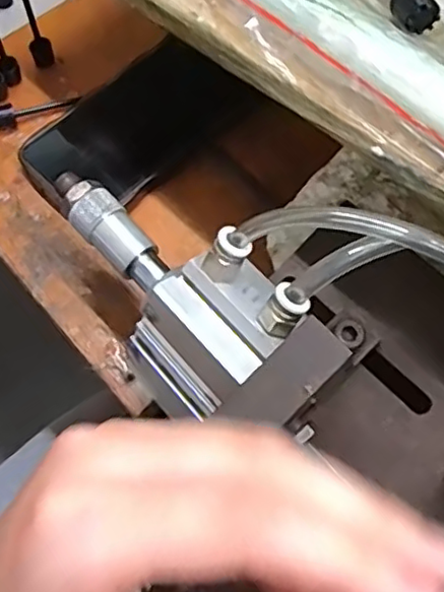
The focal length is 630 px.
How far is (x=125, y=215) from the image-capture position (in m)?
0.292

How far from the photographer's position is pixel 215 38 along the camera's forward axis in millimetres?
255

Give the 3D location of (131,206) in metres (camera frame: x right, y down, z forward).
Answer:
(-0.055, -0.055, 0.367)

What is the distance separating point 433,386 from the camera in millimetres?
285

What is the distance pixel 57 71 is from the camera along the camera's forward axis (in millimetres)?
412

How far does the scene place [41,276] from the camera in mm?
354

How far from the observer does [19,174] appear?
37.8 centimetres

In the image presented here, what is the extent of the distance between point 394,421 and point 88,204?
16.4 centimetres

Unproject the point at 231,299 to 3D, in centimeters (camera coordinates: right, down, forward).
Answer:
(0.3, -0.1, 25.2)

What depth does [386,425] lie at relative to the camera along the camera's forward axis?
0.924 feet

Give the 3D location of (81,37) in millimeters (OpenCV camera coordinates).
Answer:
(-100, -186, 419)

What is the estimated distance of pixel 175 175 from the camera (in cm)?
37.4

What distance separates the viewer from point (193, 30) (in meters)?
0.258
